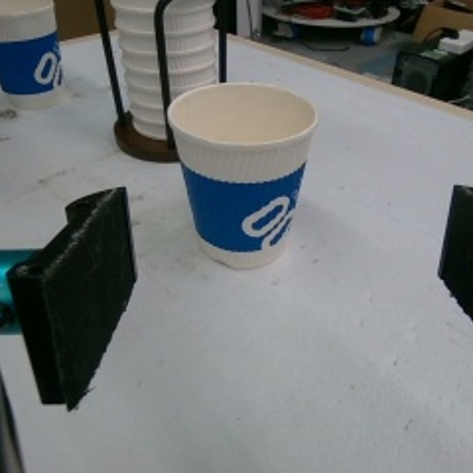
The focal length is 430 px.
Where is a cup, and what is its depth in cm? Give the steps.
Position in the image: (241, 123)
Opposite edges: (242, 83), (242, 267)
Apparent span = 267 - 83 = 184 px
Physical span: about 10.9 cm
Distance = focal length * physical span / apparent span = 430 * 10.9 / 184 = 25.5 cm
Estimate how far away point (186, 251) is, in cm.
27.6
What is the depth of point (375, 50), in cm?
277.0
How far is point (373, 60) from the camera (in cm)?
260.9
